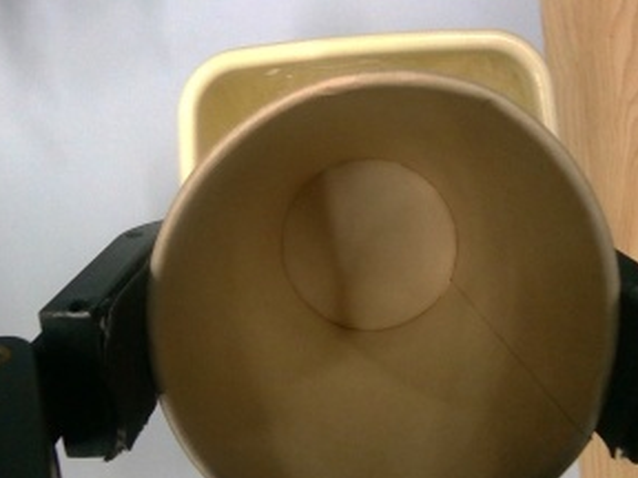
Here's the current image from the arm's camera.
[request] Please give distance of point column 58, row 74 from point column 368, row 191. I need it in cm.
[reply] 29.7 cm
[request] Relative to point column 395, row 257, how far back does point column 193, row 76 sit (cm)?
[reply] 5.3 cm
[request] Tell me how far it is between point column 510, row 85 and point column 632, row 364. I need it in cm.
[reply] 17.6 cm
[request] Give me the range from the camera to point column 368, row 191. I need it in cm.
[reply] 13.8 cm
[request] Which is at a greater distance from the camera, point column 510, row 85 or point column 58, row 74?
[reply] point column 58, row 74
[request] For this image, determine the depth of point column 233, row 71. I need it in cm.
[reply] 20.0 cm
